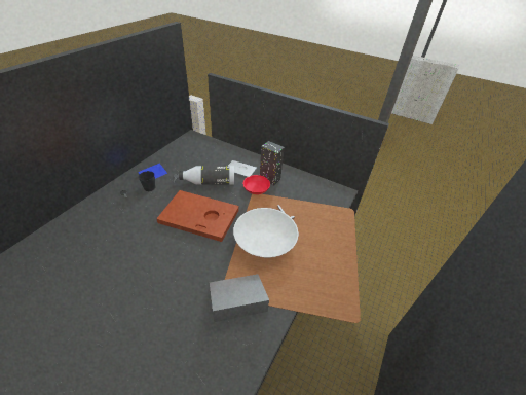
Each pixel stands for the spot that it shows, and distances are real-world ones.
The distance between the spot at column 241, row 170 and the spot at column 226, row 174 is 11 cm.
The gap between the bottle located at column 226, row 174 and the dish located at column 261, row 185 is 3 cm.
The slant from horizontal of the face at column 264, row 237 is 0 deg.
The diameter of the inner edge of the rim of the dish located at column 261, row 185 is 8 cm.
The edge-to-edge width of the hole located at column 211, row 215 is 4 cm.
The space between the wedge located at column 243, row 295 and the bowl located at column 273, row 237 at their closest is 4 cm.
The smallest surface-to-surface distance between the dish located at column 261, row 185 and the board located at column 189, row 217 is 7 cm.
